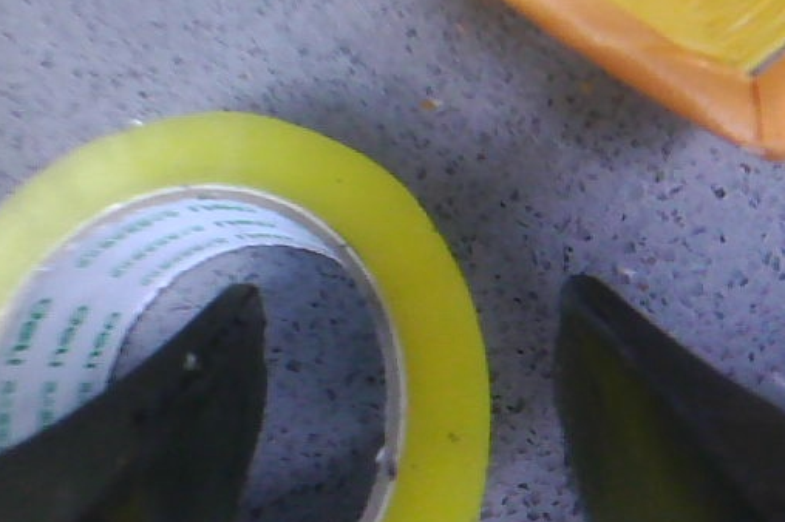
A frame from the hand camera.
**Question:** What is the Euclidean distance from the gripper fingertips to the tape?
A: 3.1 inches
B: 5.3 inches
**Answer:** A

